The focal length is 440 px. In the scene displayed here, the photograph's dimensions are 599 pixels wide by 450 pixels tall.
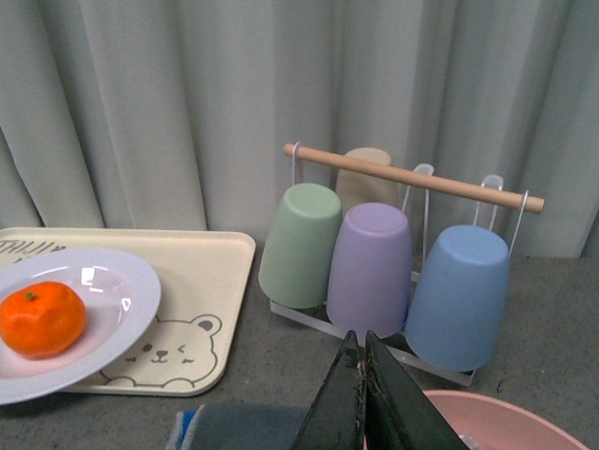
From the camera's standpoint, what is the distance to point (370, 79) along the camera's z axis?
0.514 m

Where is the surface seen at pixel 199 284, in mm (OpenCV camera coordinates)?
(-124, 74, 544)

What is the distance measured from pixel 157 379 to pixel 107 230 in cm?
29.1

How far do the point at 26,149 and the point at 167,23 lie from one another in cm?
24.1

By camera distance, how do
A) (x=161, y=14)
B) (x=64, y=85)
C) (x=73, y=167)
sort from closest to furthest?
(x=161, y=14) → (x=64, y=85) → (x=73, y=167)

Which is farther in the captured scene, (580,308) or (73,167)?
(73,167)

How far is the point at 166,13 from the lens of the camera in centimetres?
47.6

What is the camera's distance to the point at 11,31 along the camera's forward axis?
48.0 cm

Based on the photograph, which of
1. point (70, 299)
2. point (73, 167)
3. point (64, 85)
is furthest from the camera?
point (73, 167)

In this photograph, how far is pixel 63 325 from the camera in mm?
427

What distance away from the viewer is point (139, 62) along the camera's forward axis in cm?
49.0

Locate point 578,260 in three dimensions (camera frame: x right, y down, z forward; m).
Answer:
(0.385, 0.048, 0.585)

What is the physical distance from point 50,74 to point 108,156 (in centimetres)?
11.3

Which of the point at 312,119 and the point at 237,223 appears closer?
the point at 312,119

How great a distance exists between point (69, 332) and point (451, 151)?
494mm

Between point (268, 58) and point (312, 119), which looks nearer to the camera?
point (268, 58)

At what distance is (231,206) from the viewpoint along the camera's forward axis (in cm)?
60.7

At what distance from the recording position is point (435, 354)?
14.10 inches

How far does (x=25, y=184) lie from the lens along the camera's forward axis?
0.591 meters

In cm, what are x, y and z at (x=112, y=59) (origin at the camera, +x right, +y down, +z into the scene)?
(-20.2, -17.9, 48.7)

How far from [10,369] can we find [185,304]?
0.585 ft

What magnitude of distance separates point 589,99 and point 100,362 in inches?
23.50

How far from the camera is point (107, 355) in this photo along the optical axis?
0.400 meters
